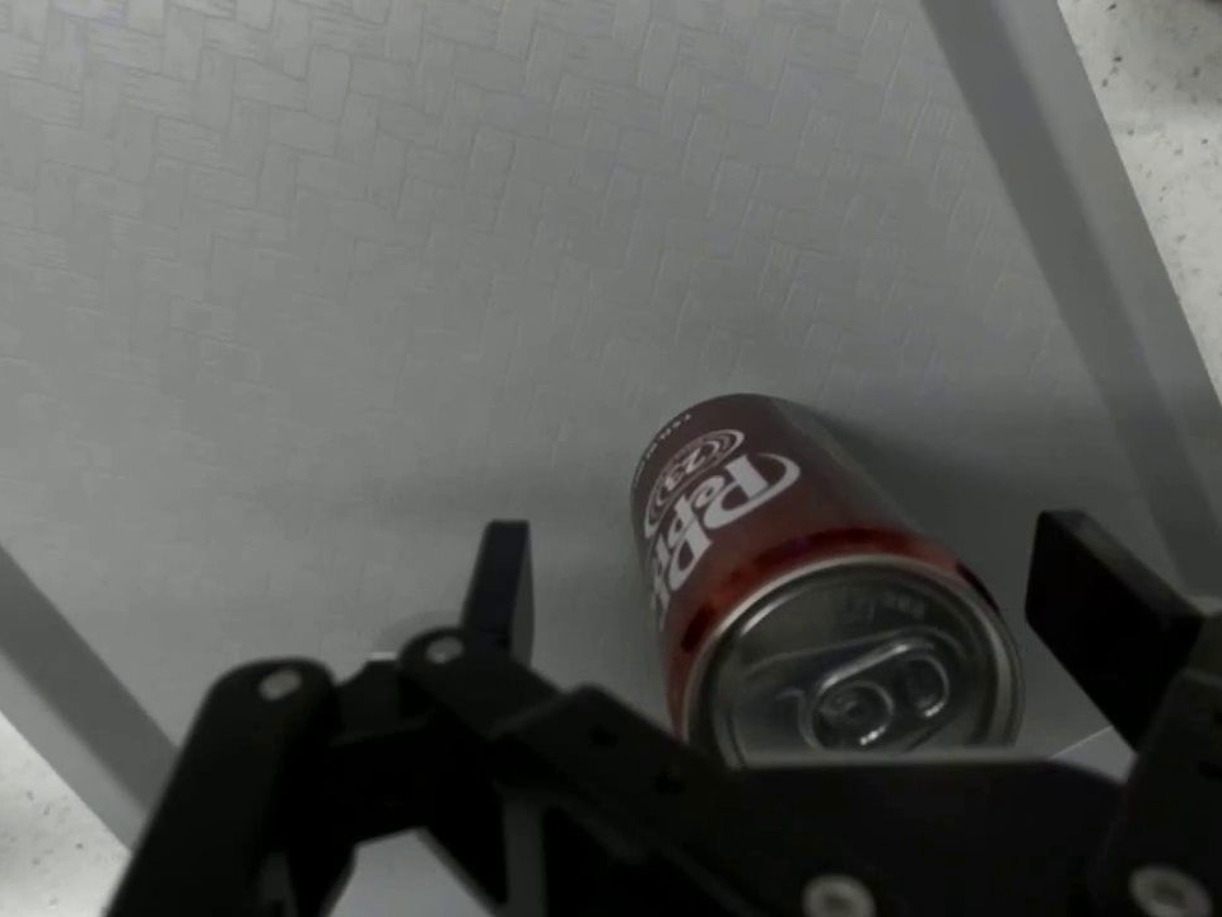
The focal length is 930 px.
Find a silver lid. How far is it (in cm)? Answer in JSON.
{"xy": [861, 664], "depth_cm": 14.4}
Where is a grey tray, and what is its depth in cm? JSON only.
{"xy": [278, 288], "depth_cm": 22.7}
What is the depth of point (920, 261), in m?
0.231
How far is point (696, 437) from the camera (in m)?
0.212
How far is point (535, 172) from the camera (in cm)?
22.2
